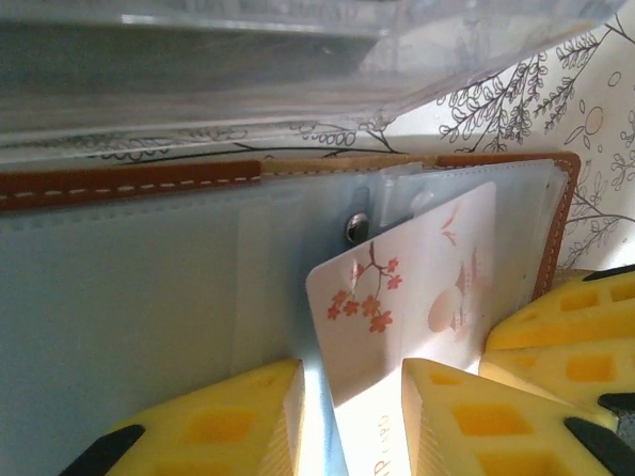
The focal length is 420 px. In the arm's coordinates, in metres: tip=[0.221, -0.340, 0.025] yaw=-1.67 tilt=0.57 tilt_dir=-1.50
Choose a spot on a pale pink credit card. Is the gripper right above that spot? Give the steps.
Pale pink credit card: pixel (403, 296)
Spot straight below the gripper: (353, 376)
Gap right in the image: about 0.013 m
Gap up in the image: about 0.017 m
Image right, in the arm's axes = (cos(yaw), sin(yaw)) = (cos(-1.67), sin(-1.67)) = (-0.099, -0.995)
Image up, in the arm's axes = (-sin(yaw), cos(yaw)) = (0.995, -0.099)
Move = gap right * image right + gap up * image up = 0.013 * (-0.099, -0.995) + 0.017 * (0.995, -0.099) = (0.016, -0.015) m
Target = tip + move = (0.221, -0.340) + (0.016, -0.015) = (0.237, -0.355) m
Length of the move = sqrt(0.016^2 + (-0.015)^2) = 0.022 m
Lined up (within 0.02 m)? 0.022 >= 0.02, so no
